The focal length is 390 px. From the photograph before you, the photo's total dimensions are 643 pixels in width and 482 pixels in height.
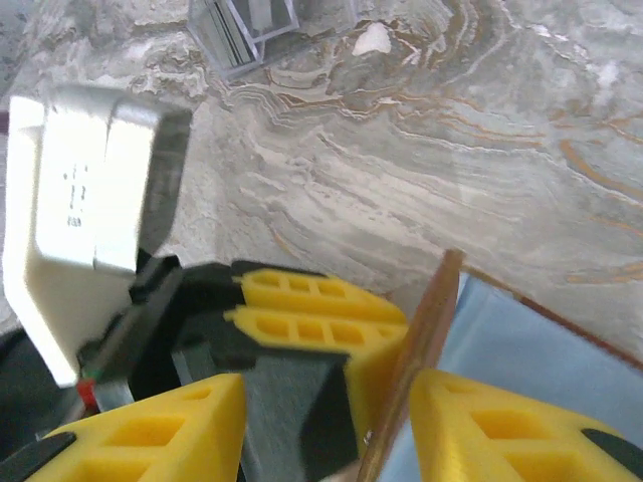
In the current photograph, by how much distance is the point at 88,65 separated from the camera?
371 mm

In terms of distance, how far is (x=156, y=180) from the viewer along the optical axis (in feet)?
0.309

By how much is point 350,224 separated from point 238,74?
5.14 inches

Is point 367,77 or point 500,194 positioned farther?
point 367,77

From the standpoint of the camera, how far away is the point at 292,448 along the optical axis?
0.109 m

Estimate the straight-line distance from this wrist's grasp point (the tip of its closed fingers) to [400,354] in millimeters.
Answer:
39

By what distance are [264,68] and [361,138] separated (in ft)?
0.293

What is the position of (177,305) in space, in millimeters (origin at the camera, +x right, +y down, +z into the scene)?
(-47, 21, 126)

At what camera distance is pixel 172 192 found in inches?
4.34

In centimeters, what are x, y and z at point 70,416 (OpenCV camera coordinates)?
(-5.8, 4.0, 8.9)

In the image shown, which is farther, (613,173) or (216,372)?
(613,173)

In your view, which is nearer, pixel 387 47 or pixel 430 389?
pixel 430 389

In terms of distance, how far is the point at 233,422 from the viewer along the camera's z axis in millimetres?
84

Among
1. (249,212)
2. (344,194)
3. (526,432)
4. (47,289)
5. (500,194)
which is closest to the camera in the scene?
(526,432)

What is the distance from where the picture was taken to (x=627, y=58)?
0.136 metres

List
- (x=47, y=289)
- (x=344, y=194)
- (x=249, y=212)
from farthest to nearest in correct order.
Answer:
(x=249, y=212), (x=344, y=194), (x=47, y=289)

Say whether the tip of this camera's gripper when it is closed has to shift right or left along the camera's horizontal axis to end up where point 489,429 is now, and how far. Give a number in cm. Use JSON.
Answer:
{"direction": "right", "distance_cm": 3.0}

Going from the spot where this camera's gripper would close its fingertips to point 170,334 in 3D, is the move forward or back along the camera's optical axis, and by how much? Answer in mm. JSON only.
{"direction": "forward", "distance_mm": 22}

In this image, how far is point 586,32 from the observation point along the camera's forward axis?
145 millimetres

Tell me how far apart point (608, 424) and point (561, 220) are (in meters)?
0.066

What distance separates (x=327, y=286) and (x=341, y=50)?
0.130 meters

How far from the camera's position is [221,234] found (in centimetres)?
22.8

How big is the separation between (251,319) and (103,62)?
0.350 m

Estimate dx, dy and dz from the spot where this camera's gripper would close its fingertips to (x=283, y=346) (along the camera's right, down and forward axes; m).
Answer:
(-0.012, -0.007, 0.014)

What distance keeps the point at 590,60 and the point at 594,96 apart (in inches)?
0.58

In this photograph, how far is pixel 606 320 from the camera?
125 mm

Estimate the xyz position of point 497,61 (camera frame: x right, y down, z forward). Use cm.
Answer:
(7.2, -7.4, 16.0)
